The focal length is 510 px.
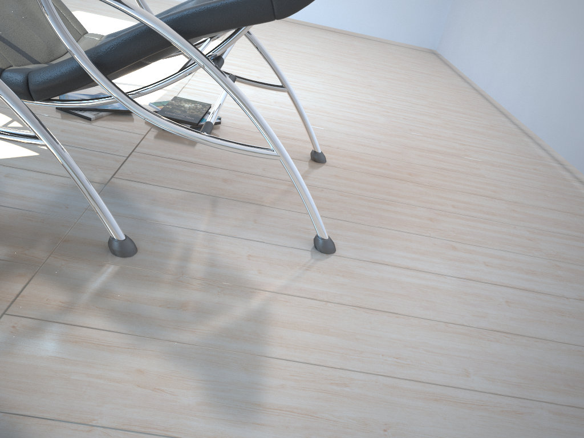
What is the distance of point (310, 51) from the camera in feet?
15.0

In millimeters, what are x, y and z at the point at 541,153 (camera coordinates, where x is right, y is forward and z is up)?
(1580, 3202, 413)

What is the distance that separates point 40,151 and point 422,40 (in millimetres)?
5140

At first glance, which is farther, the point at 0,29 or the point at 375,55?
the point at 375,55

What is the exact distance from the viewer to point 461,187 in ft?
7.89

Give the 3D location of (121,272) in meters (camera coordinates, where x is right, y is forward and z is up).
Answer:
(-0.46, 1.36, -0.14)

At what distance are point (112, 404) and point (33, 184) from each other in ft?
3.11

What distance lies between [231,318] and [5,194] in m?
0.85

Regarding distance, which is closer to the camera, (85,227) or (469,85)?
(85,227)

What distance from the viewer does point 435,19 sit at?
19.2 feet

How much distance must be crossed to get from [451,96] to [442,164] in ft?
5.76

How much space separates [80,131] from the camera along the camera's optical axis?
6.85 feet

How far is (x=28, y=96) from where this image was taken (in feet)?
4.85

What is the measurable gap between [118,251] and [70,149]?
28.6 inches

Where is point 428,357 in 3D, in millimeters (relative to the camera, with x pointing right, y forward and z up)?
(353, 1312, -359)

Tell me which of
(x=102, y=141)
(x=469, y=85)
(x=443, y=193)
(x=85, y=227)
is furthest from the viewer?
(x=469, y=85)

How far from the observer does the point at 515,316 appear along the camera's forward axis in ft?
5.10

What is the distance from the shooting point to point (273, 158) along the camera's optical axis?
151 centimetres

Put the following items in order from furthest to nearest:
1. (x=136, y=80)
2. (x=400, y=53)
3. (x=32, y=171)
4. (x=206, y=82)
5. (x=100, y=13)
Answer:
(x=400, y=53) → (x=100, y=13) → (x=206, y=82) → (x=136, y=80) → (x=32, y=171)

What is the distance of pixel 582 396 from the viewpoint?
1.30 metres

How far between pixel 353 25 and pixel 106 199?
496 cm

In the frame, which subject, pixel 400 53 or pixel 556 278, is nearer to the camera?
pixel 556 278

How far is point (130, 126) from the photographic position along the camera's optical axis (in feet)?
7.33
